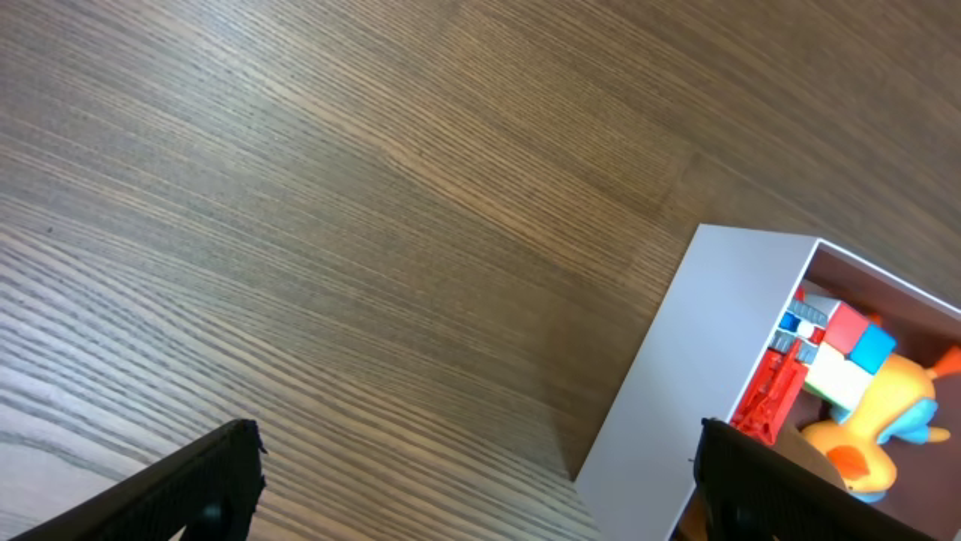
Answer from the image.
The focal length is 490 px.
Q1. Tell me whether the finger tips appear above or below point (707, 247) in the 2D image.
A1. below

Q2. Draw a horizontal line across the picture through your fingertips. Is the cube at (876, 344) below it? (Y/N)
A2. N

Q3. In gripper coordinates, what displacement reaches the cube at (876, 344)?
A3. right: 0.229 m, down: 0.089 m and forward: 0.163 m

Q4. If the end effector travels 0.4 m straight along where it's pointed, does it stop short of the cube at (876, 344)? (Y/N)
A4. N

